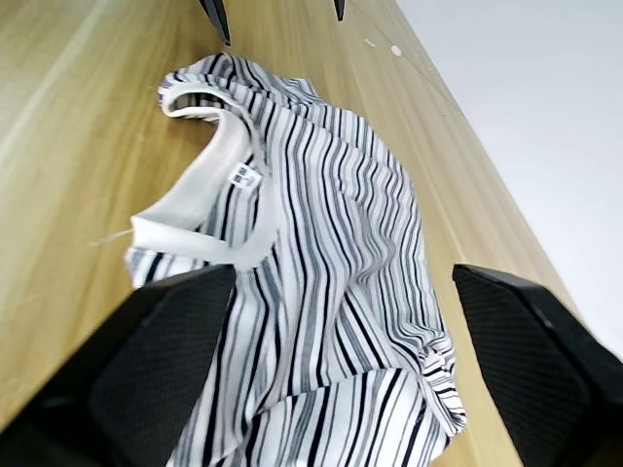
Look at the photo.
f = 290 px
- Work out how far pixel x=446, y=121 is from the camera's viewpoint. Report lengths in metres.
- 0.609 m
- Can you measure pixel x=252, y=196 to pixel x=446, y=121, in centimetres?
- 55.5 cm
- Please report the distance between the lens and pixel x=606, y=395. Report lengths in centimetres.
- 4.6 cm
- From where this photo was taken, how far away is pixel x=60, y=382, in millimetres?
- 49 mm
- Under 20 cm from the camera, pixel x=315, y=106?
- No
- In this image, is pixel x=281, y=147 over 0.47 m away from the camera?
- No
